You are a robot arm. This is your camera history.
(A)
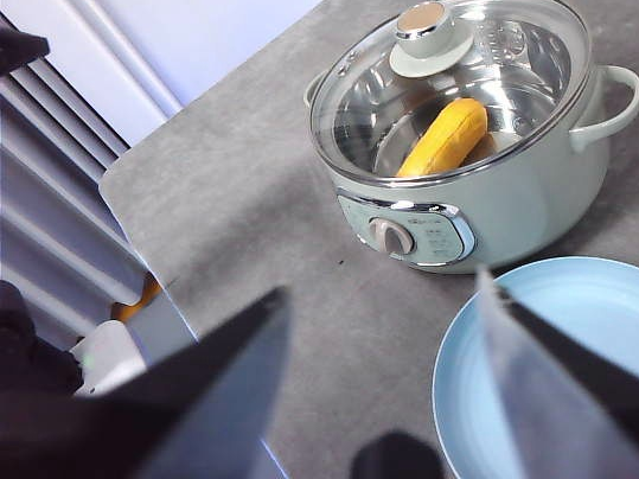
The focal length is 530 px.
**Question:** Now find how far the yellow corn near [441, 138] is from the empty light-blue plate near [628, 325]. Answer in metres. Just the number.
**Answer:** 0.21

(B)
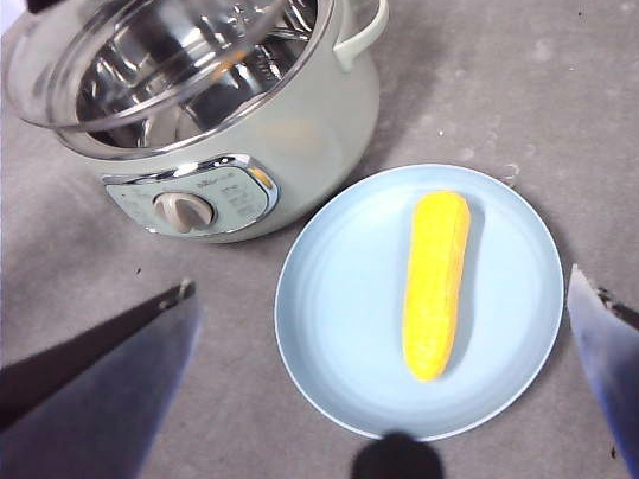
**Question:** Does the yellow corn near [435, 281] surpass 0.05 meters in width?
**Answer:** nope

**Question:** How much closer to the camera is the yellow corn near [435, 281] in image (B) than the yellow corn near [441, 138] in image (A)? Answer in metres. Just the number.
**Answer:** 0.12

